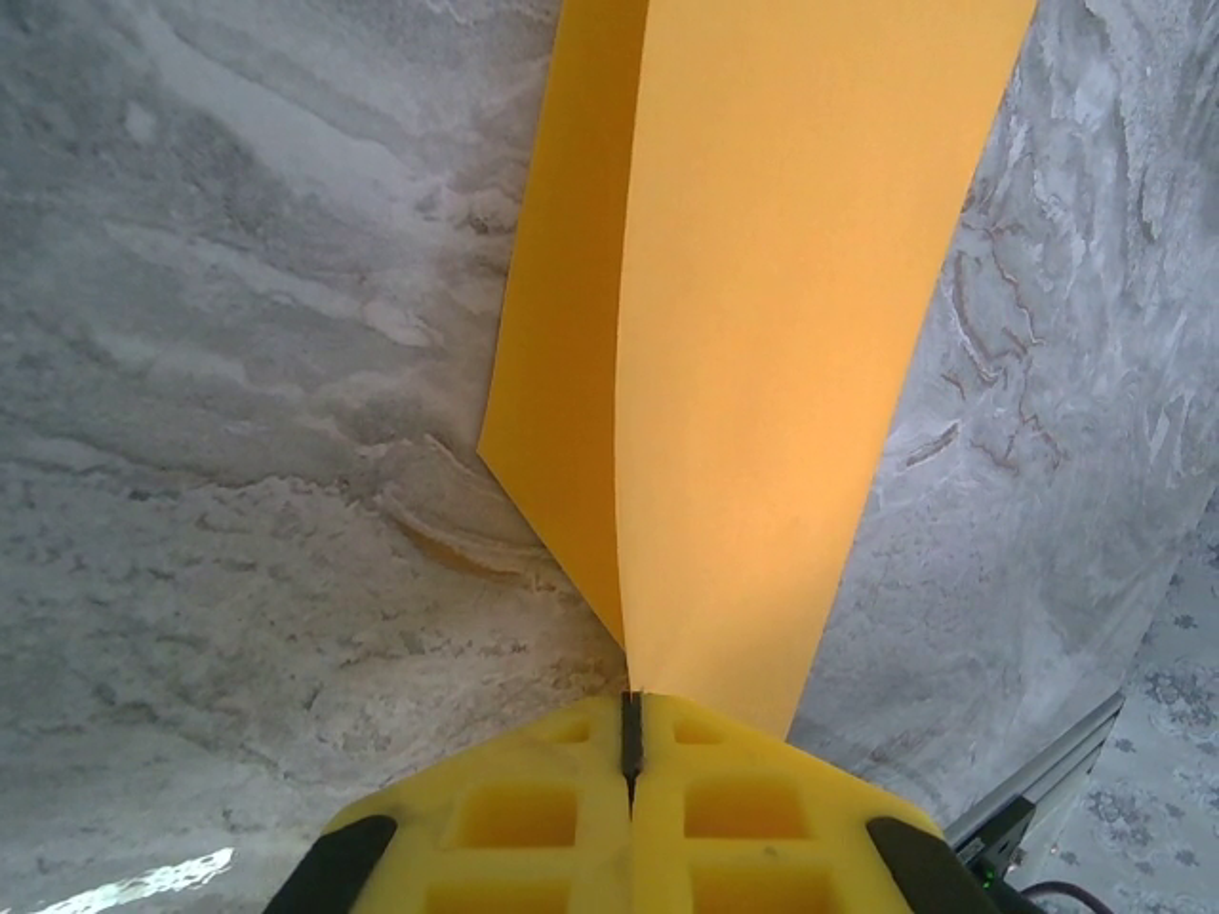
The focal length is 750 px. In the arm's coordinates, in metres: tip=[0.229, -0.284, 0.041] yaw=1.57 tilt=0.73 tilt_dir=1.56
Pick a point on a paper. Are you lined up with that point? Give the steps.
Paper: at (720, 284)
Going straight down, the gripper lands at: (497, 626)
Gap right in the image ≈ 0.034 m
Gap up in the image ≈ 0.048 m
Image right, in the arm's axes = (cos(yaw), sin(yaw)) = (cos(1.57), sin(1.57)) = (0.001, 1.000)
Image up, in the arm's axes = (-sin(yaw), cos(yaw)) = (-1.000, 0.001)
Move = gap right * image right + gap up * image up = 0.034 * (0.001, 1.000) + 0.048 * (-1.000, 0.001) = (-0.048, 0.034) m
New position = tip + move = (0.229, -0.284) + (-0.048, 0.034) = (0.181, -0.250) m
Distance to move = sqrt((-0.048)^2 + 0.034^2) = 0.059 m
Lined up (within 0.02 m)? 0.059 >= 0.02, so no
